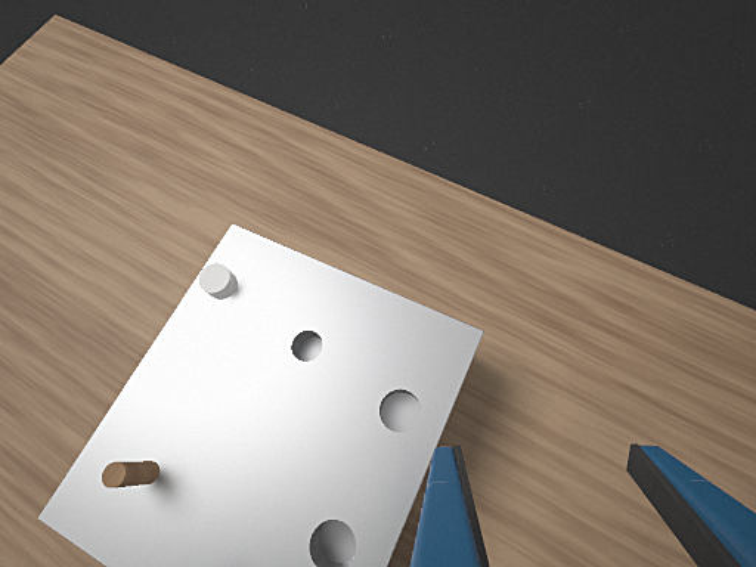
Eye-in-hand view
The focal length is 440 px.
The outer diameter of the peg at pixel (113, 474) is 11 millimeters.
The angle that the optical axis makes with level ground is 68 deg.
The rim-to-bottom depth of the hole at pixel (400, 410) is 11 millimeters.
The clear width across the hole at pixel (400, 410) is 21 millimeters.
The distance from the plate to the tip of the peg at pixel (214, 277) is 11 millimeters.
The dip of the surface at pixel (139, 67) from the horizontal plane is 0 deg.
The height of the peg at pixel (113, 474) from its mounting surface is 27 millimeters.
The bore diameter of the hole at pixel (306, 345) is 17 millimeters.
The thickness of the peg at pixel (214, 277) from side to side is 17 millimeters.
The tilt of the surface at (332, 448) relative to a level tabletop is 0 deg.
